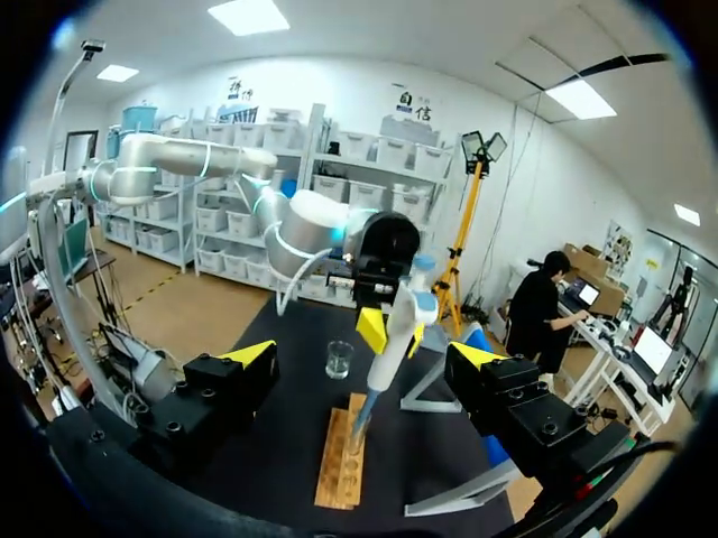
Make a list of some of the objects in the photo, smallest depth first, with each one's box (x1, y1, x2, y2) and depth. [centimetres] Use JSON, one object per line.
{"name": "white storage bin", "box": [208, 123, 234, 145], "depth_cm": 169.4}
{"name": "white storage bin", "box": [233, 123, 265, 148], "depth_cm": 172.9}
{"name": "white storage bin", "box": [415, 145, 451, 178], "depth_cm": 175.2}
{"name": "white storage bin", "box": [263, 122, 298, 150], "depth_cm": 176.1}
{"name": "white storage bin", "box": [377, 137, 414, 170], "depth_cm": 176.9}
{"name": "white storage bin", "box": [338, 131, 377, 160], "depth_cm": 179.8}
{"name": "white storage bin", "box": [392, 188, 430, 223], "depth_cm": 184.2}
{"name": "white storage bin", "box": [349, 180, 386, 210], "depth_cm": 185.6}
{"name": "white storage bin", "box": [313, 175, 347, 202], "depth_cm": 187.0}
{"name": "white storage bin", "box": [196, 204, 228, 232], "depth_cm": 192.3}
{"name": "white storage bin", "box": [227, 208, 257, 238], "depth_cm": 196.9}
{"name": "white storage bin", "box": [197, 240, 224, 272], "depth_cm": 201.7}
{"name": "white storage bin", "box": [222, 245, 248, 279], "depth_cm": 203.4}
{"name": "white storage bin", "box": [246, 253, 273, 287], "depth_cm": 207.3}
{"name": "white storage bin", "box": [301, 275, 330, 298], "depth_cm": 214.7}

